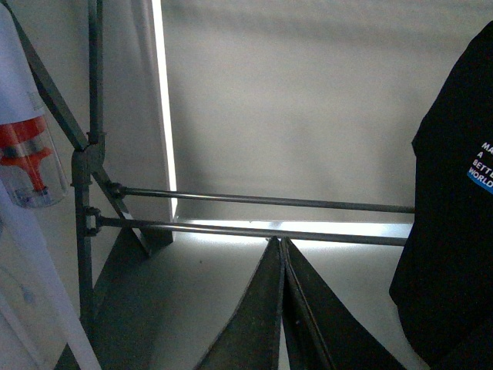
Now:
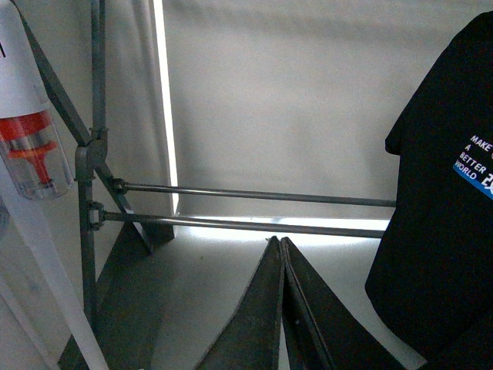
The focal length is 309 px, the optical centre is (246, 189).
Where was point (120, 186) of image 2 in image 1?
[118, 190]
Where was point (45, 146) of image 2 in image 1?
[39, 153]
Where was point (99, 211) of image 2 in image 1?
[96, 217]
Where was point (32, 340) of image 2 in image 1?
[27, 349]
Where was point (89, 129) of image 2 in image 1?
[86, 133]
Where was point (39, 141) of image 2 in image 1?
[33, 148]
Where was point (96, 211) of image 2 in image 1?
[93, 217]
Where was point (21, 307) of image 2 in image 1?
[16, 316]
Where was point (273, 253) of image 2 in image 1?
on the gripper
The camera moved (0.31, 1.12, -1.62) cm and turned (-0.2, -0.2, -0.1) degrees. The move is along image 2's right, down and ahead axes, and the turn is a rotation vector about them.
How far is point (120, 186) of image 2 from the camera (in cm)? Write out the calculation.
In image 1: (118, 190)
Lens distortion: small
Corrected for the turn = (118, 190) rotated by (0.2, 0.2, 0.1) degrees = (119, 189)
Parallax in y = 189 − 186 = 3 px, too small to triangulate
Depth by eye ≈ 110.5 cm
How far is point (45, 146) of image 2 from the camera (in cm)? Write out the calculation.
In image 1: (39, 153)
Lens distortion: small
Corrected for the turn = (39, 153) rotated by (0.2, 0.2, 0.1) degrees = (41, 152)
Parallax in y = 152 − 146 = 6 px, too small to triangulate
Depth by eye ≈ 52.8 cm
